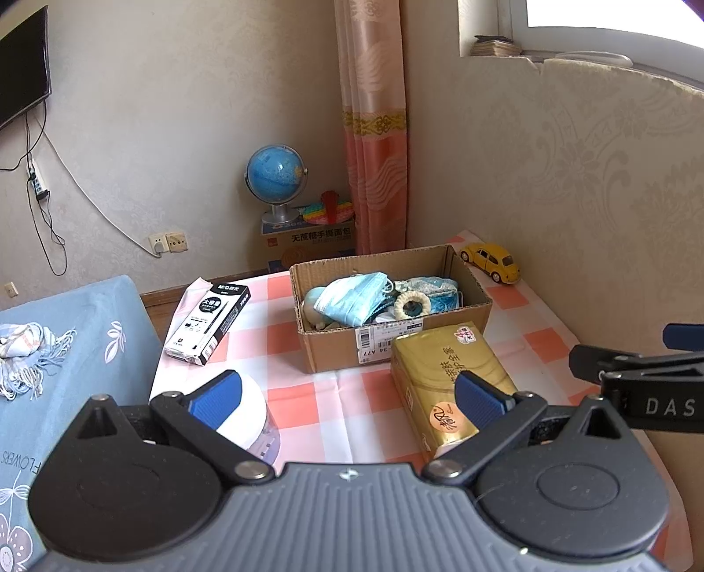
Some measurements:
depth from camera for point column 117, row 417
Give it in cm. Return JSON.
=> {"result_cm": 6.9}
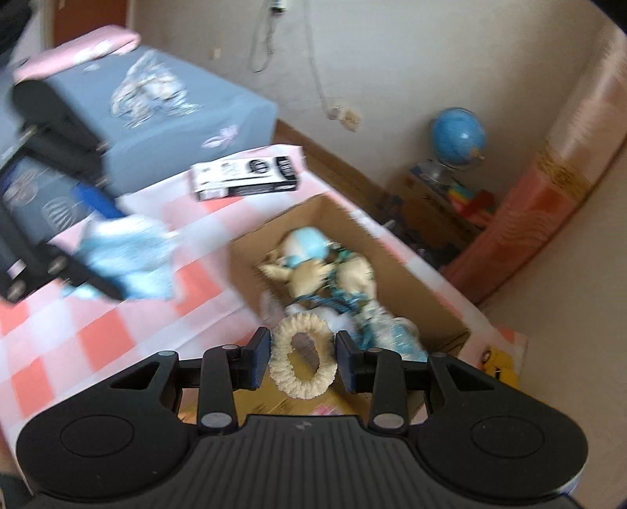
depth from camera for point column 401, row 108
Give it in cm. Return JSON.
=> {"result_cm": 101.2}
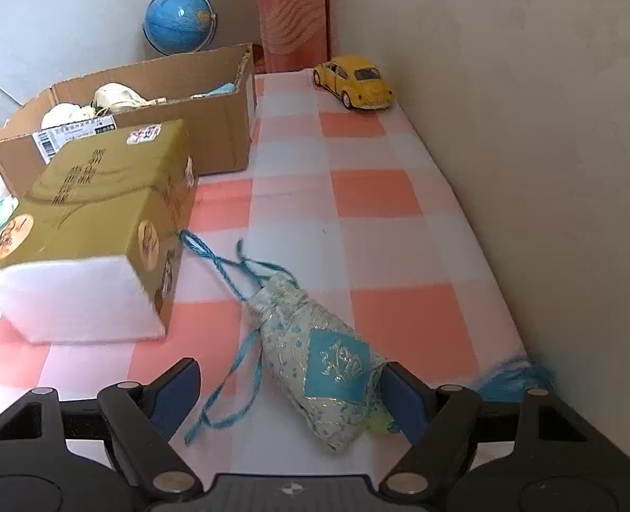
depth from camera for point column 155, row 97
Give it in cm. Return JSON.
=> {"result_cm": 35.7}
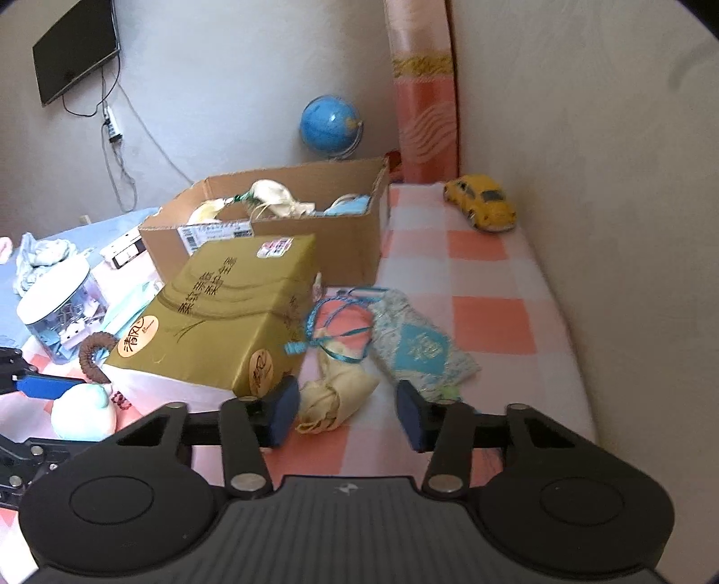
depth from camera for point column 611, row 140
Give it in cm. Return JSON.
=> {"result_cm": 12.7}
